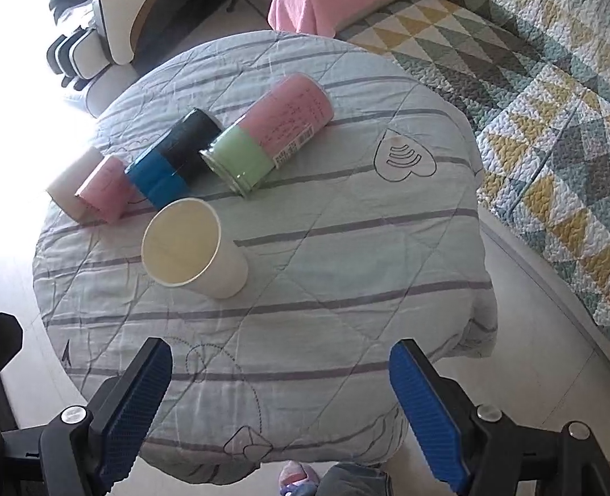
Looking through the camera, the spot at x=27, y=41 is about 168.4 cm away.
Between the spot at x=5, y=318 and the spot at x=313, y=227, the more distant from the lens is the spot at x=313, y=227.
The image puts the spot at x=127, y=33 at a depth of 133.6 cm.
